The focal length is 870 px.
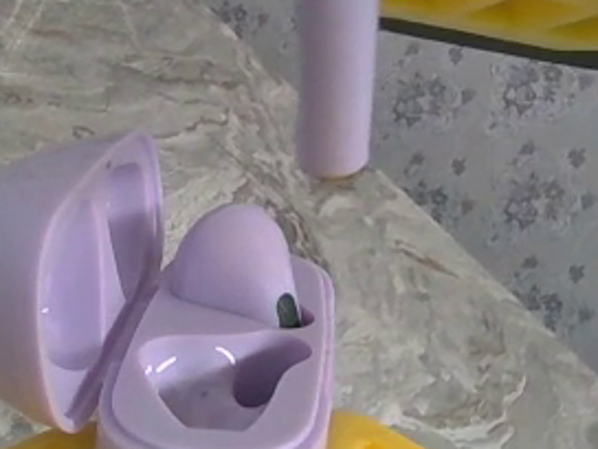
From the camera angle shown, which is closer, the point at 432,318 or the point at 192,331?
the point at 192,331

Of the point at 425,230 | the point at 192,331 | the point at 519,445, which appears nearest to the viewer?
the point at 192,331

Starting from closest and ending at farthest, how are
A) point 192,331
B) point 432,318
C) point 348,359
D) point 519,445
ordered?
point 192,331, point 348,359, point 519,445, point 432,318

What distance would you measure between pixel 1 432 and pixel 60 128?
193 mm

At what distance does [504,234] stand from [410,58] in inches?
6.09

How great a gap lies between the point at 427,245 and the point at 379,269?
0.241 ft

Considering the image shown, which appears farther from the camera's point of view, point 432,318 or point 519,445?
point 432,318

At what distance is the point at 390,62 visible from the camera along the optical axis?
2.294 feet

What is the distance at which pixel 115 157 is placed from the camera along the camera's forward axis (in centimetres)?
8.9

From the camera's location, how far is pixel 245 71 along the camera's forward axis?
626mm

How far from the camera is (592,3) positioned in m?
0.089

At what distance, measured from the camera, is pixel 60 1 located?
54.3cm

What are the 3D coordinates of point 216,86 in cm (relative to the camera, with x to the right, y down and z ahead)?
(-5.7, -9.4, 58.3)

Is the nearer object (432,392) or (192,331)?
(192,331)

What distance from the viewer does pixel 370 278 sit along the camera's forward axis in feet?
1.719

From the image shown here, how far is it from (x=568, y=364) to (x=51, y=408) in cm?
55.8

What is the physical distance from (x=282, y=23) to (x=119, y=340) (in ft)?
2.202

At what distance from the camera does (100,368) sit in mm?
83

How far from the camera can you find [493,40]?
0.105m

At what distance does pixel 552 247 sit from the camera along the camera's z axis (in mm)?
679

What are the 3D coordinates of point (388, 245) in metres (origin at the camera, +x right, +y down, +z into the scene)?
(0.055, 0.012, 0.566)

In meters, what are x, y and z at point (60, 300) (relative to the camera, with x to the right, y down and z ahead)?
(-0.022, 0.007, 0.078)

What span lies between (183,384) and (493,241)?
636 millimetres
